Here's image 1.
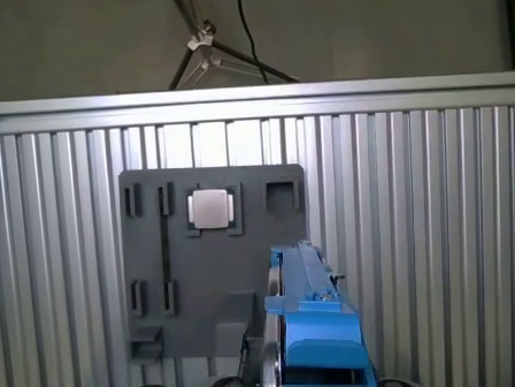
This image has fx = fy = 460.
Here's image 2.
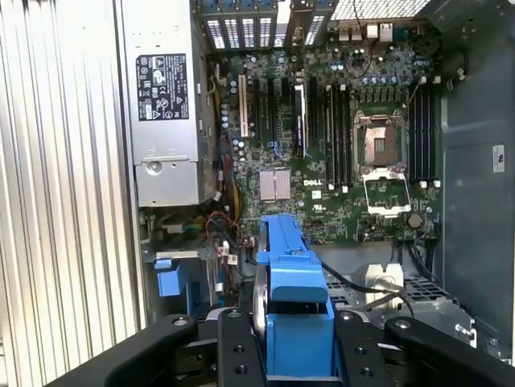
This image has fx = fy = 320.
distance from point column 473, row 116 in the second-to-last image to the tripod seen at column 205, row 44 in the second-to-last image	65.6 cm
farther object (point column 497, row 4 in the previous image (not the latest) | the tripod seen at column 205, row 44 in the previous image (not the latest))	Point column 497, row 4 in the previous image (not the latest)
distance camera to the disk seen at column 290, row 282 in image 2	10.1 cm
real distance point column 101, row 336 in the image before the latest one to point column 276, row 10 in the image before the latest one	109.8 cm
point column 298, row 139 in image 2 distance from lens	40.3 cm
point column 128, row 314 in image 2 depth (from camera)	52.1 cm
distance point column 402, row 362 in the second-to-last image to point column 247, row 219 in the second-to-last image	24.8 cm
